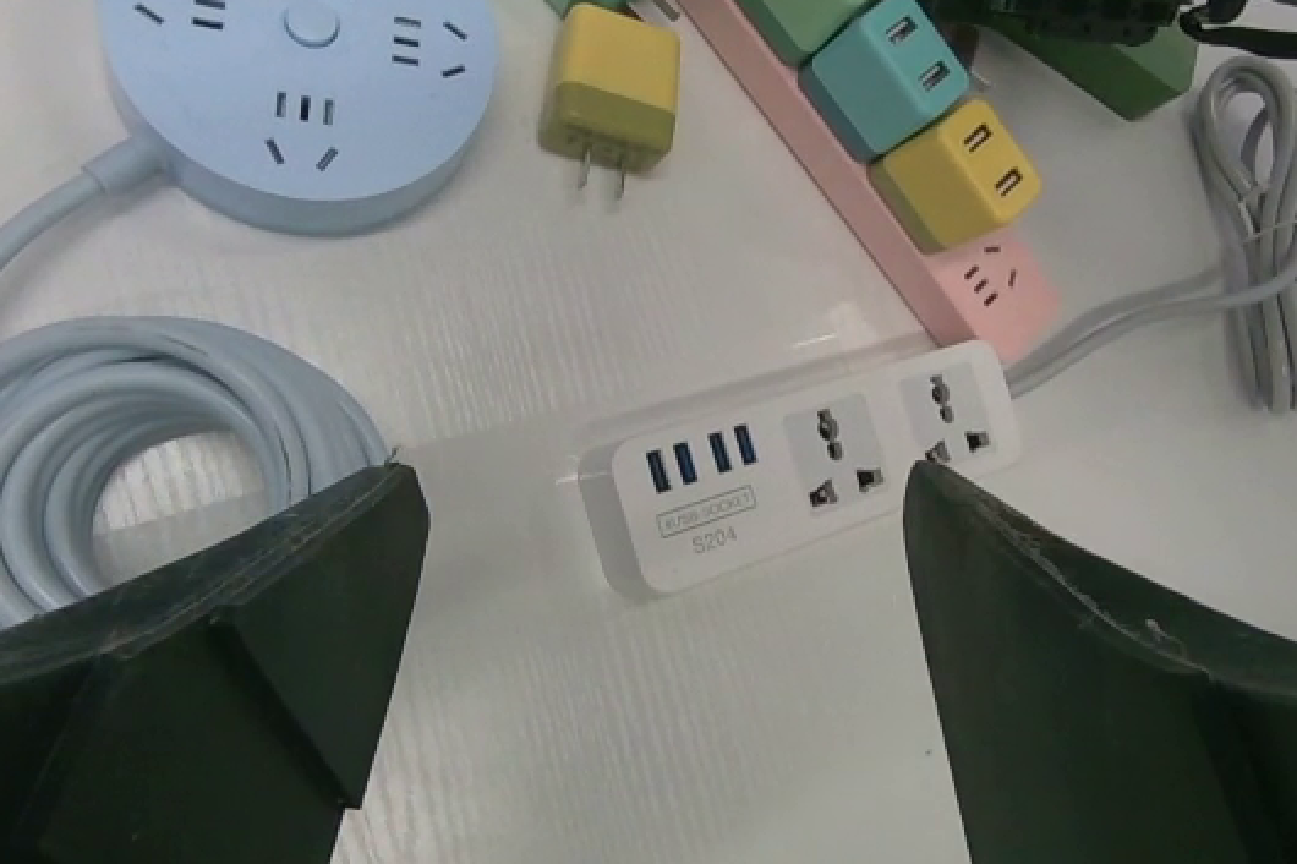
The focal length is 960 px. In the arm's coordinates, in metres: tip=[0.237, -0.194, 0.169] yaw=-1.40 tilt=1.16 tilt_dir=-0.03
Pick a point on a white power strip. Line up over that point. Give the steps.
White power strip: at (693, 500)
Where the gripper would land: (461, 528)
Offset right in the picture: about 0.064 m
Offset up in the picture: about 0.009 m
Picture right, in the arm's axes = (cos(yaw), sin(yaw)) = (cos(-1.40), sin(-1.40)) = (0.170, -0.985)
Picture up, in the arm's axes = (-sin(yaw), cos(yaw)) = (0.985, 0.170)
Move = offset right * picture right + offset up * picture up = 0.064 * (0.170, -0.985) + 0.009 * (0.985, 0.170) = (0.020, -0.062) m
New position = tip + move = (0.237, -0.194) + (0.020, -0.062) = (0.257, -0.256) m
Length of the move = sqrt(0.020^2 + (-0.062)^2) = 0.065 m
Already lined up (within 0.02 m)? 0.065 >= 0.02, so no
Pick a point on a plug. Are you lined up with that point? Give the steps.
Plug: at (884, 79)
Where the gripper would land: (461, 528)
Offset right in the picture: about 0.115 m
Offset up in the picture: about 0.146 m
Picture right, in the arm's axes = (cos(yaw), sin(yaw)) = (cos(-1.40), sin(-1.40)) = (0.170, -0.985)
Picture up, in the arm's axes = (-sin(yaw), cos(yaw)) = (0.985, 0.170)
Move = offset right * picture right + offset up * picture up = 0.115 * (0.170, -0.985) + 0.146 * (0.985, 0.170) = (0.163, -0.088) m
New position = tip + move = (0.237, -0.194) + (0.163, -0.088) = (0.400, -0.282) m
Length of the move = sqrt(0.163^2 + (-0.088)^2) = 0.185 m
Lined up (within 0.02 m)? 0.185 >= 0.02, so no
